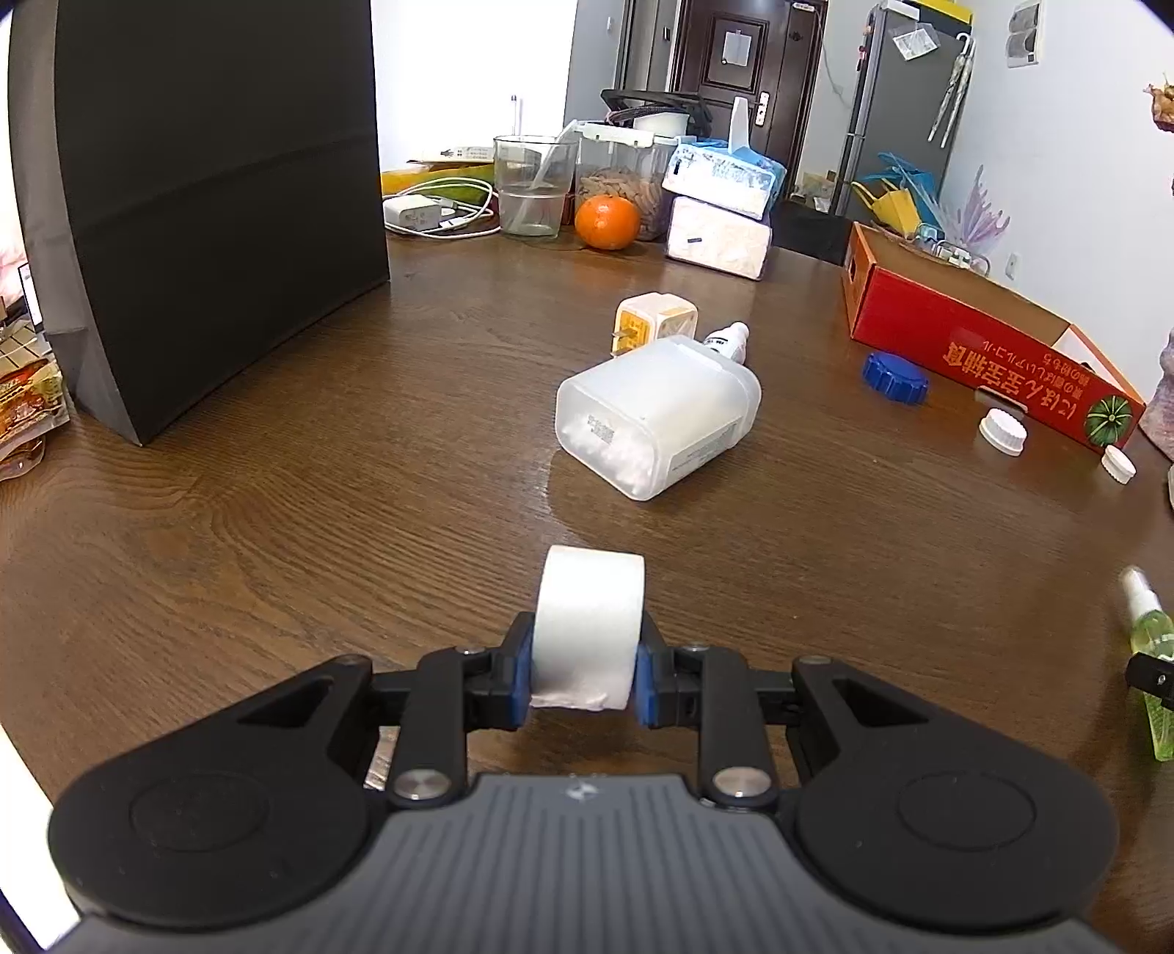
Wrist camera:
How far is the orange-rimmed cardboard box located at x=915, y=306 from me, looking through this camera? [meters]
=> Approx. 0.380m.
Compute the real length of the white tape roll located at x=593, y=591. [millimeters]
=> Approx. 40mm.
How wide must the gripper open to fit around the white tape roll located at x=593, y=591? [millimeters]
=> Approx. 24mm.
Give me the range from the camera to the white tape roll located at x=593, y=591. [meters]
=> Approx. 0.128m.
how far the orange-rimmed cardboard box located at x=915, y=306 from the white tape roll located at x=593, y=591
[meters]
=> Approx. 0.413m.
